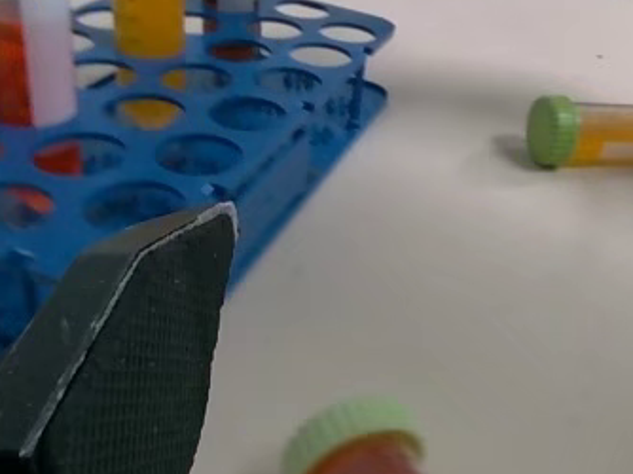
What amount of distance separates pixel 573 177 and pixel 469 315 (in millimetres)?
124

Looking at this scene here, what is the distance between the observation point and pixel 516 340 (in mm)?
249

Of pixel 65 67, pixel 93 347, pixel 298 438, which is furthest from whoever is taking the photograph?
pixel 65 67

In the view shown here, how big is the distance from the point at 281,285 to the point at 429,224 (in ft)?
0.237

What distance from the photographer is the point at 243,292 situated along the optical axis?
265mm

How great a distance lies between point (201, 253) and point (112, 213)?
15.5cm

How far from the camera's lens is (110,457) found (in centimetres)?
7.1

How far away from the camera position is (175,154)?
263mm

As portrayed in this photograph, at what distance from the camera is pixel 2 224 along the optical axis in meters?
0.231

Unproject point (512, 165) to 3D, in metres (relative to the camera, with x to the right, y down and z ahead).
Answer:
(0.094, -0.034, 0.350)

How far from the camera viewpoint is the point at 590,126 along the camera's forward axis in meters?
0.339

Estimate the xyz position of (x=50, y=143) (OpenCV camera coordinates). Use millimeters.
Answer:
(-86, -31, 257)

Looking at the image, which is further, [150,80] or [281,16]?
[281,16]

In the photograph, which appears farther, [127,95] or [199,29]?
[199,29]

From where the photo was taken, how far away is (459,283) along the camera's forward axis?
274 mm

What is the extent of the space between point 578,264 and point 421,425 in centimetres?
11.0

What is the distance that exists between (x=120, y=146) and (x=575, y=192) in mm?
198

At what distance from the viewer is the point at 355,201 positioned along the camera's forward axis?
31.7 cm

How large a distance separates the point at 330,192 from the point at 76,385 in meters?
0.260

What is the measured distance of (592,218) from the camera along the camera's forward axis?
31.5 centimetres

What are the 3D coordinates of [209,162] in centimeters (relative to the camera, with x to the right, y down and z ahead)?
(-3.6, -2.6, 26.5)

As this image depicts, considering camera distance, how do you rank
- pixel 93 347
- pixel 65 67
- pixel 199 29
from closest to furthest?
pixel 93 347, pixel 65 67, pixel 199 29
